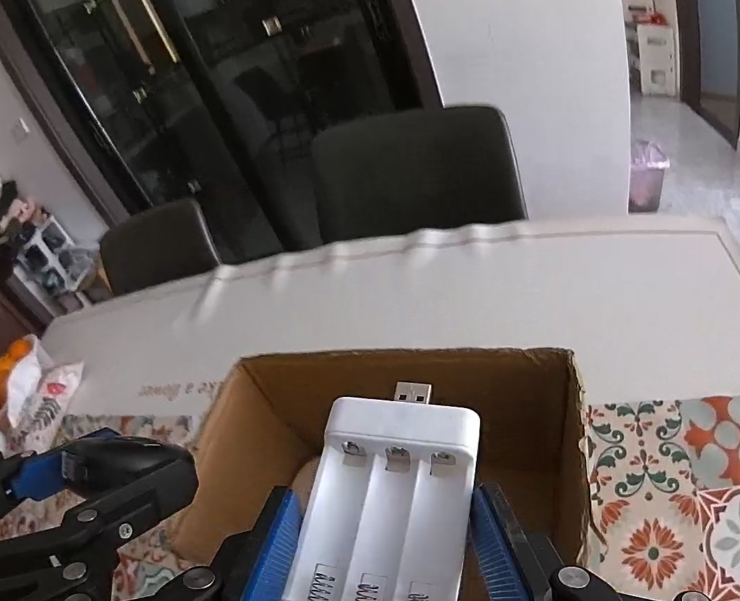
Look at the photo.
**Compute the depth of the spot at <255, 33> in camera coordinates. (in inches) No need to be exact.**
50 inches

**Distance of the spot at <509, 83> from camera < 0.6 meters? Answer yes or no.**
no

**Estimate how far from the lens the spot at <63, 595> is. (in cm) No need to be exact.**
6 centimeters

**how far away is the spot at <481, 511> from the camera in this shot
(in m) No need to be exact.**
0.10 meters

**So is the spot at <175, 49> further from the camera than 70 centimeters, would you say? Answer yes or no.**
yes

